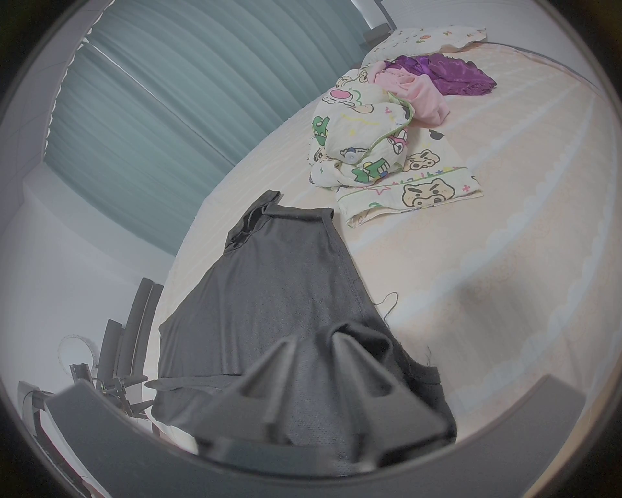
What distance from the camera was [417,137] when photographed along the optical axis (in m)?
0.179

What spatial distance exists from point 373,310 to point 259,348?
0.127 meters

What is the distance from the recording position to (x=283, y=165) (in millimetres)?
418

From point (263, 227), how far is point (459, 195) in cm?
27.9

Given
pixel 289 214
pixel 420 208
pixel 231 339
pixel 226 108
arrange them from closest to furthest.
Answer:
pixel 420 208 → pixel 231 339 → pixel 289 214 → pixel 226 108

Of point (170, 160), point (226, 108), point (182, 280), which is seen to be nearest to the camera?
point (182, 280)

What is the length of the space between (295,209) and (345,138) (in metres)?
0.119

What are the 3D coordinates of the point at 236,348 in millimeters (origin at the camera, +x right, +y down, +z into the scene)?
(-95, 125, 184)

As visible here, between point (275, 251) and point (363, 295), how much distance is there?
142 millimetres

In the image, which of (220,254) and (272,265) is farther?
(220,254)

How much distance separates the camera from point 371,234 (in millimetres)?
162

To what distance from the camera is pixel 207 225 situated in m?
0.635

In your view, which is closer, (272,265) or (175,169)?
(272,265)

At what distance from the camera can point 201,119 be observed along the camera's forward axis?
1.015 m

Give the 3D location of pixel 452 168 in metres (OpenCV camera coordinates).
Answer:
(0.149, -0.085, 0.134)

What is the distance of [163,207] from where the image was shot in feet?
4.910

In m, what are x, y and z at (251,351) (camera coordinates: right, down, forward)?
(-0.067, 0.116, 0.168)

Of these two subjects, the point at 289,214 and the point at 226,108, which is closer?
the point at 289,214

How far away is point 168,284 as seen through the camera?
0.654 metres

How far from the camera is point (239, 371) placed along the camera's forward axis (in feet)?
0.524

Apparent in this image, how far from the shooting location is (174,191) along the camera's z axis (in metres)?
1.411

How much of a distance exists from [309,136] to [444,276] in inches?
19.61

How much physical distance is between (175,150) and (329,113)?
1752 millimetres
